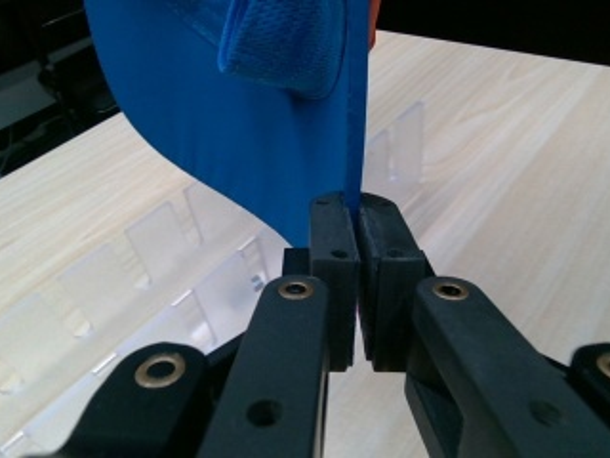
Q: Which one is more distant from the lens: the spot at x=210, y=73 or the spot at x=54, y=62?
A: spot at x=54, y=62
Q: The spot at x=54, y=62 and the spot at x=555, y=291: distance (centimetres)? Roughly is fine. Digits only.
A: 127
Q: Estimate the real-world distance between the spot at x=189, y=138 and the spot at x=262, y=56. Answer in centimetres. Roughly is fine. Digits only.
A: 7
Q: Which of the two, the spot at x=555, y=291 or the spot at x=147, y=338, is further from the camera?
A: spot at x=555, y=291
Q: Work out how far the spot at x=189, y=138 is from the camera's viewpoint. Answer in centimetres. Roughly is fine. Digits only.
A: 19
